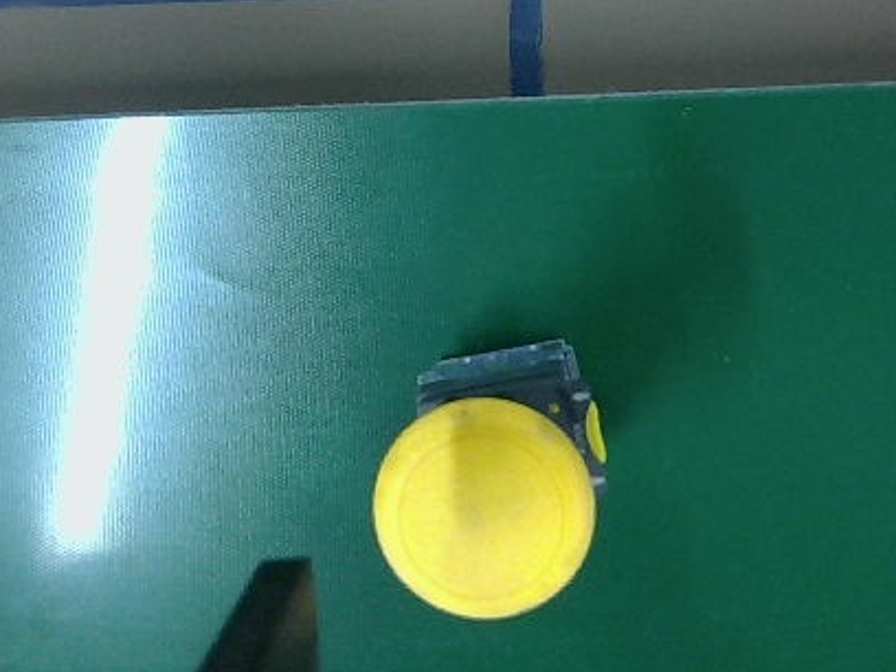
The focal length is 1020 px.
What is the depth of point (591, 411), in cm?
23.2
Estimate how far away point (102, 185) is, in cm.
24.7
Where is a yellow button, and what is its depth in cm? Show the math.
Position in the image: (482, 501)
Opposite edges: (374, 508), (594, 508)
Size in the image = 594 - 374 = 220 px
True size: about 4.4 cm
Distance = focal length * true size / size in the image = 1020 * 4.4 / 220 = 20.4 cm
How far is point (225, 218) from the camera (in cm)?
24.7
